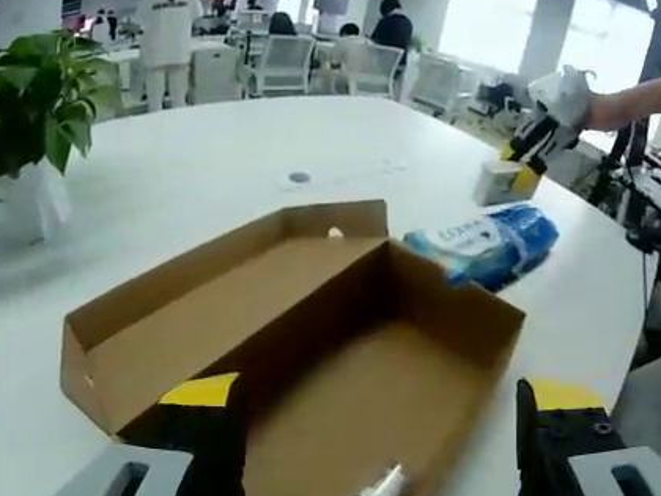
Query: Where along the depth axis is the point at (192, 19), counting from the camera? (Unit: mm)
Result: I'd say 1991mm.
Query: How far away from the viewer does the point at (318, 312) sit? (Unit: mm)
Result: It's 276mm away.
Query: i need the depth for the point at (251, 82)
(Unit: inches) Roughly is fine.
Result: That's 112in.
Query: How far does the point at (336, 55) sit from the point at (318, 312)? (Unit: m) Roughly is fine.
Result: Estimated: 3.12m.
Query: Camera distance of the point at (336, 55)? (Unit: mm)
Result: 2785mm.
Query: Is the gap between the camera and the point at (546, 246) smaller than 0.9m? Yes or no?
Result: Yes.
